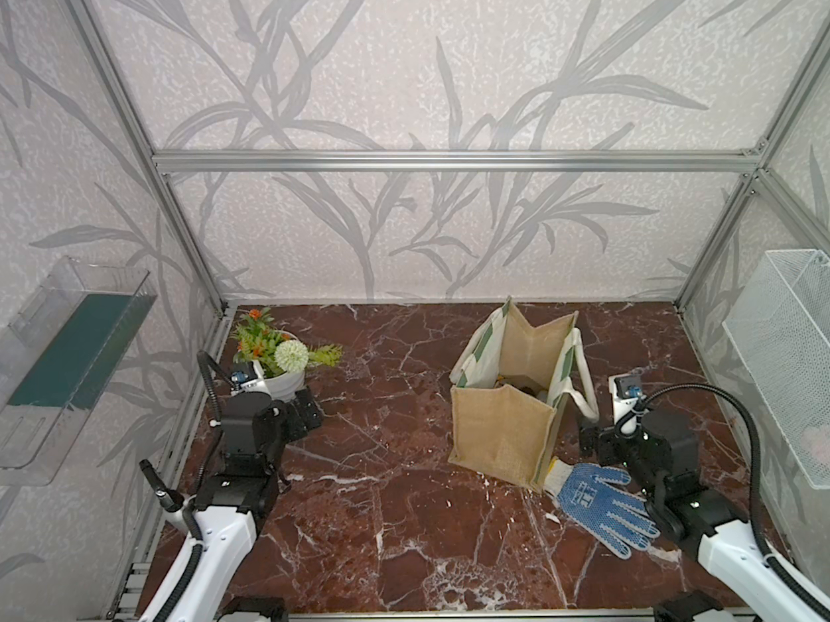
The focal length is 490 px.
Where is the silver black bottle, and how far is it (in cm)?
(162, 491), 74.5 cm
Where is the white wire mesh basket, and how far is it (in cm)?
(828, 399), 80.6 cm
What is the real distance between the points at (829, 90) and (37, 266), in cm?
129.3
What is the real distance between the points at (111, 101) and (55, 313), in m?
0.394
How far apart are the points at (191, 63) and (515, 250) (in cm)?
74.1
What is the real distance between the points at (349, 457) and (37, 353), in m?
0.527
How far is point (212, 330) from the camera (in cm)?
124.2
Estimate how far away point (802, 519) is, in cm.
88.7
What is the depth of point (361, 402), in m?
1.054
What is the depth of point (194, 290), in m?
1.177
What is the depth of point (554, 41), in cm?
82.2
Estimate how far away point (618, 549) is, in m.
0.846
